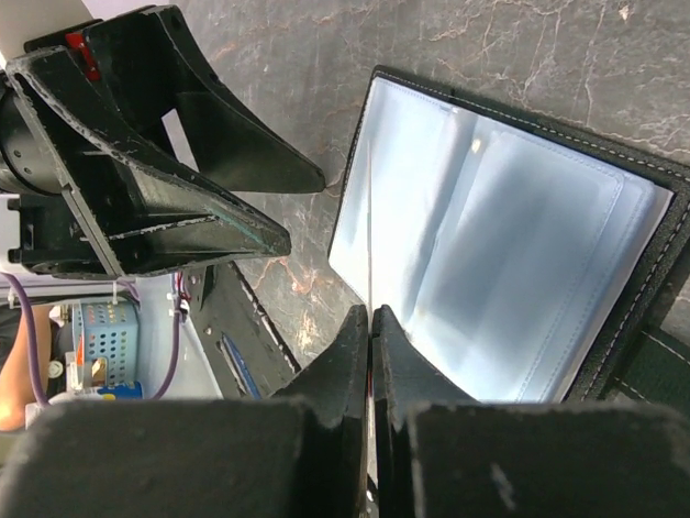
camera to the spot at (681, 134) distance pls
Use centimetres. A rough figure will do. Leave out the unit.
12
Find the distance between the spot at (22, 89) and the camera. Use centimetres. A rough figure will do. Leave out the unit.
18
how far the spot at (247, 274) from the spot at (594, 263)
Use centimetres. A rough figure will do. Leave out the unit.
30
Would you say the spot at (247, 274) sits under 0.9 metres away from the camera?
Yes
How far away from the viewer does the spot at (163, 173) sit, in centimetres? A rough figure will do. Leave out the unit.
20
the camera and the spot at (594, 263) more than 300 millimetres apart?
No
